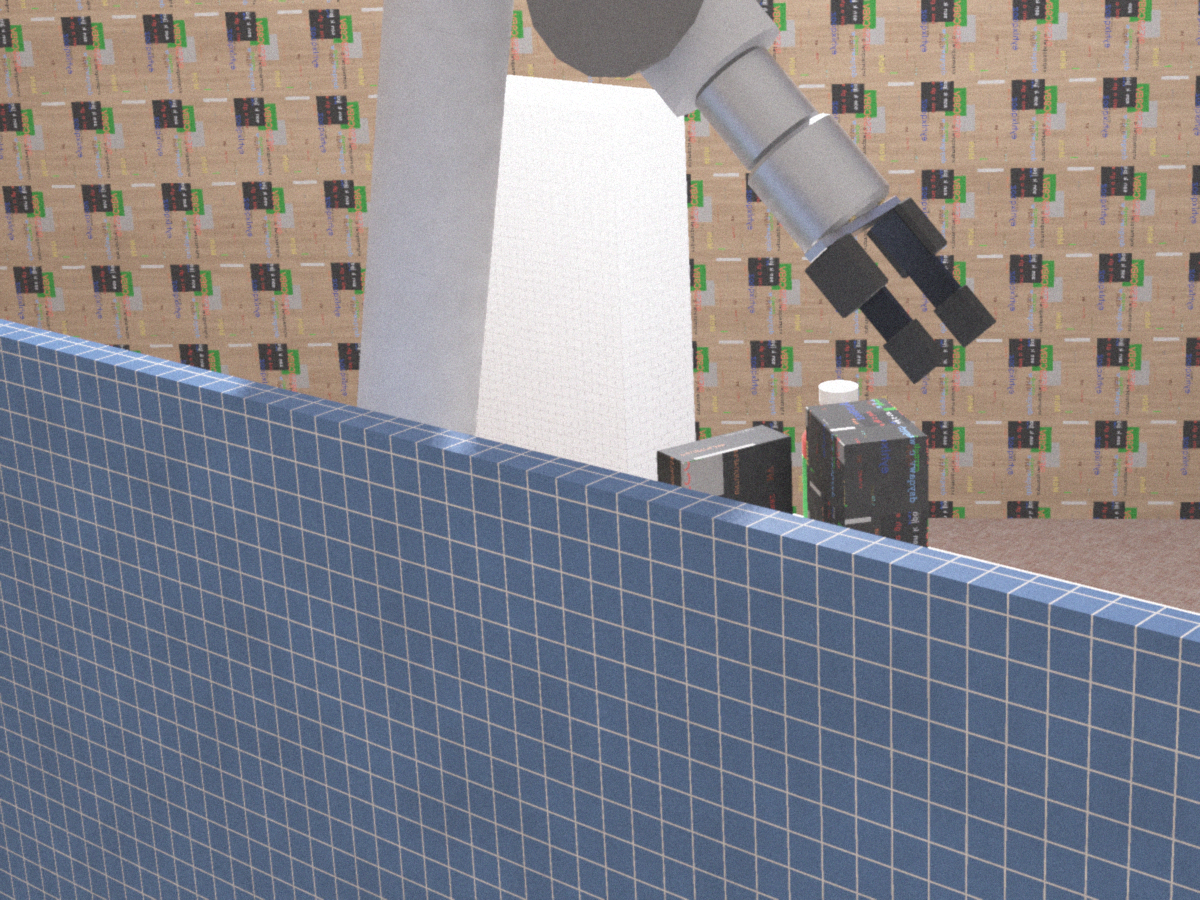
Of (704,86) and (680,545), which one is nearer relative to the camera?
(680,545)

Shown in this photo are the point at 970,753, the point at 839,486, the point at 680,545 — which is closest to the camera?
the point at 970,753

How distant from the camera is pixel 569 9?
3.986ft

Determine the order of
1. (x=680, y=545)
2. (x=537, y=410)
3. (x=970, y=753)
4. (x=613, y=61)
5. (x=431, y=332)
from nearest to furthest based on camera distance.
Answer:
(x=970, y=753)
(x=680, y=545)
(x=613, y=61)
(x=431, y=332)
(x=537, y=410)

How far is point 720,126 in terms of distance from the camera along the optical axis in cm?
122.7

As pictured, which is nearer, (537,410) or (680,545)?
(680,545)

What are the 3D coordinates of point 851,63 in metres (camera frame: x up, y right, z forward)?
(0.665, 0.433, 3.898)

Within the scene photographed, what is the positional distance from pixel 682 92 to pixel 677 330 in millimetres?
1555

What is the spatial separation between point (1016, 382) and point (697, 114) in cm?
74.1

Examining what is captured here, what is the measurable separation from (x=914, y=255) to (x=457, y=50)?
0.282m

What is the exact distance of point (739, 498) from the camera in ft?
5.121

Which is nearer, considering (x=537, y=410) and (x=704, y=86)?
(x=704, y=86)

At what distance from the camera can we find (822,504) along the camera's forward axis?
5.300ft

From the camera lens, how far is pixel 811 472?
64.38 inches

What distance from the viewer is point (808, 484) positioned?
1.647 metres

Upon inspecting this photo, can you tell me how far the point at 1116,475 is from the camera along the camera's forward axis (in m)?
4.067

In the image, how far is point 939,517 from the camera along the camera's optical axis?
4.140 meters

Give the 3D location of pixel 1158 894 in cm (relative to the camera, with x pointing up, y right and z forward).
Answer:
(-14.9, 18.7, 76.0)

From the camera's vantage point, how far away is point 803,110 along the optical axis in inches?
47.87

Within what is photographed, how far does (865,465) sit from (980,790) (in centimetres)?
76.2

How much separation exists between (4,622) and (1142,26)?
9.753 ft

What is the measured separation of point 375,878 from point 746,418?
3104mm

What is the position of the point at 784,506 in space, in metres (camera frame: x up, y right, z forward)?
(-0.039, 0.129, 1.584)
